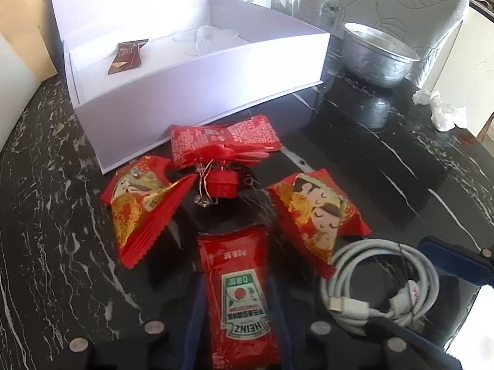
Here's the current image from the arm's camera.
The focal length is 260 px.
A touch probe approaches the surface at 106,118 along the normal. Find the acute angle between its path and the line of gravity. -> 90 deg
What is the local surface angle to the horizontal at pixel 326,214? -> 11 deg
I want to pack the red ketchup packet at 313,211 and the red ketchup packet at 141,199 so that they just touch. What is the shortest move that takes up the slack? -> 1.4 in
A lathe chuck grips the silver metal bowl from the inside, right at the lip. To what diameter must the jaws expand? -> 3.5 in
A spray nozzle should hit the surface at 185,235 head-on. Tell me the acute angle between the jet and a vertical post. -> 0 deg
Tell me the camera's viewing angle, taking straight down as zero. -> 37 deg
